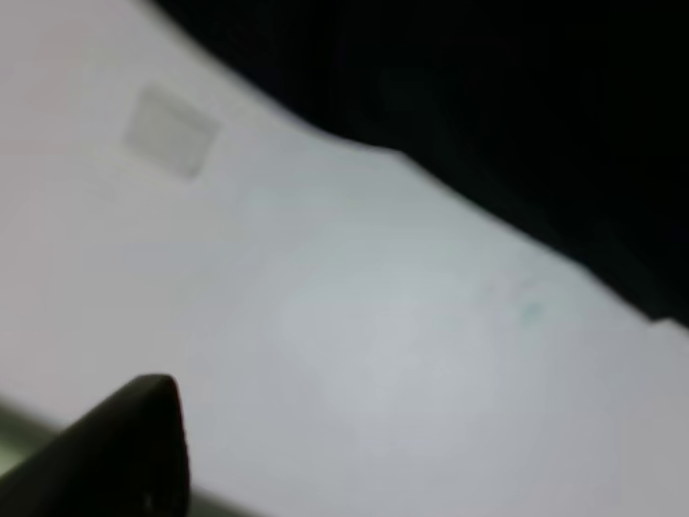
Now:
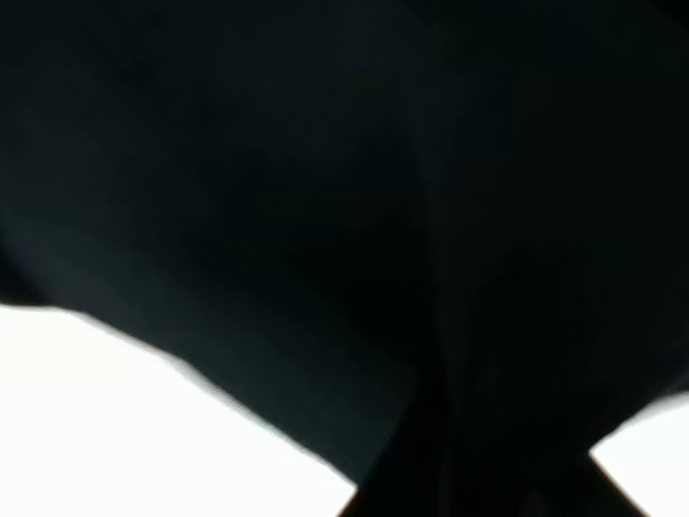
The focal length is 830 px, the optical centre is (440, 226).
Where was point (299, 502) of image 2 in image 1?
[447, 311]
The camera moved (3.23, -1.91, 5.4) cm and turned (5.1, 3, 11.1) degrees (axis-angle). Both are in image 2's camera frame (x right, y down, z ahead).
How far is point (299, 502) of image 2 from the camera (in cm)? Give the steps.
Same point in image 1: (447, 311)
Lens distortion: small
Corrected for the turn = (447, 311) rotated by (-5.1, -3, -11.1) degrees = (427, 387)
Shift in x = 427 − 299 = 128 px
Pixels from centre = 427 − 440 = -13 px
Depth = (focal length × move right − pixels from centre × move ahead) / shift = (830 × 3.23 − (-13) × 5.4) / 128 = (2680.9 − (-70.2)) / 128 = 2751.1 / 128 = 21.5 cm
